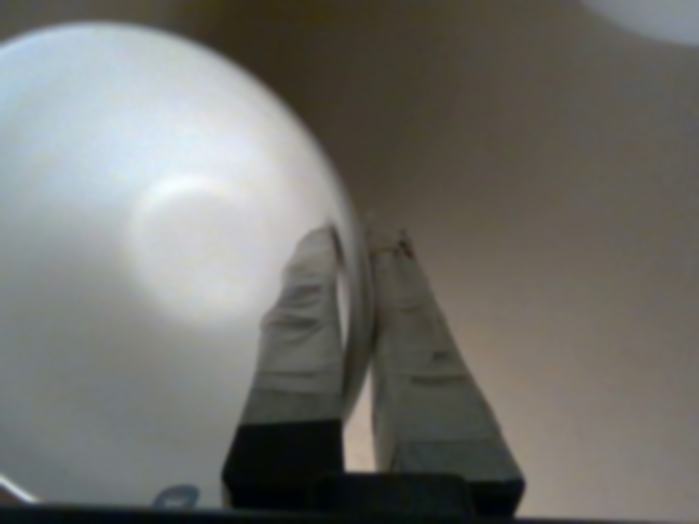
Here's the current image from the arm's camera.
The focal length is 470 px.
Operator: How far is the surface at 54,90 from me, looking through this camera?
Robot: ~14.8 cm
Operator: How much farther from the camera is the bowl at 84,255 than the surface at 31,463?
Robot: ~3.1 cm
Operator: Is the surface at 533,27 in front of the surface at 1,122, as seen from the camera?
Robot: nope
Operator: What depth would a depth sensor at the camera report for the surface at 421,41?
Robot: ~19.6 cm
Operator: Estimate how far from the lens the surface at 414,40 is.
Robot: ~19.6 cm
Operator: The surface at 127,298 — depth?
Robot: ~19.9 cm
